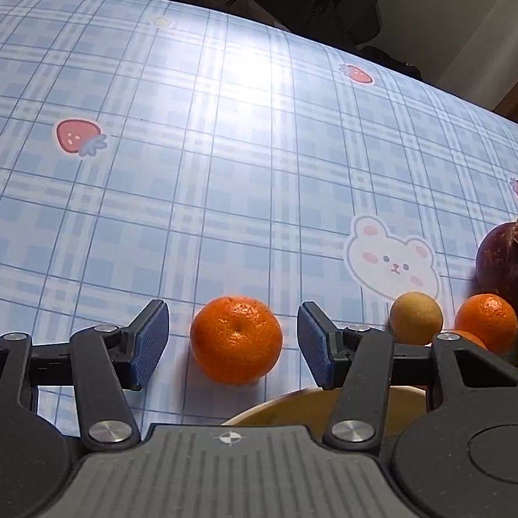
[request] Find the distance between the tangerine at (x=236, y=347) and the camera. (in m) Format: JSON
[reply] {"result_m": 0.143}
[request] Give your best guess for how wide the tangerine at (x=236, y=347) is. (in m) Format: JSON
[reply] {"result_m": 0.035}
